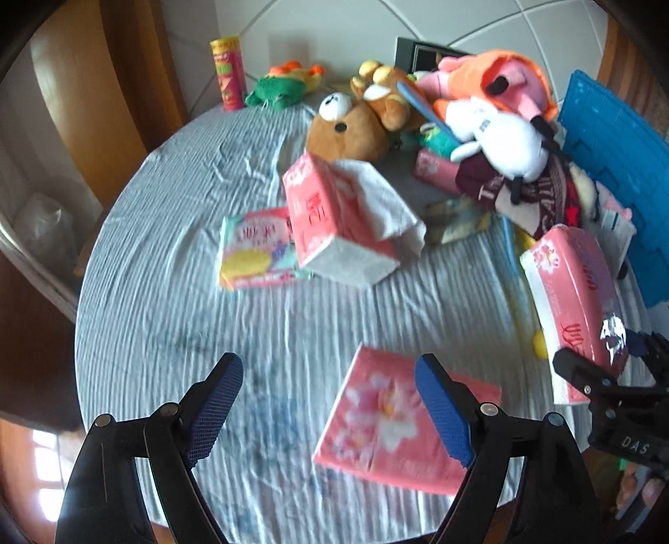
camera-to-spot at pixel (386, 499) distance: 15.0 centimeters
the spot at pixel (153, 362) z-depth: 20.6 centimeters
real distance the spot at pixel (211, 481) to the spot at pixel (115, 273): 28.4 centimeters
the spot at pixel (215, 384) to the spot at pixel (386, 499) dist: 17.4 centimeters
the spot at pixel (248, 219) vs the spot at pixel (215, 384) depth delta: 15.1 centimeters
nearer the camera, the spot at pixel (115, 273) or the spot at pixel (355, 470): the spot at pixel (355, 470)
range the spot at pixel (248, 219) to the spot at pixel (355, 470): 22.5 centimeters
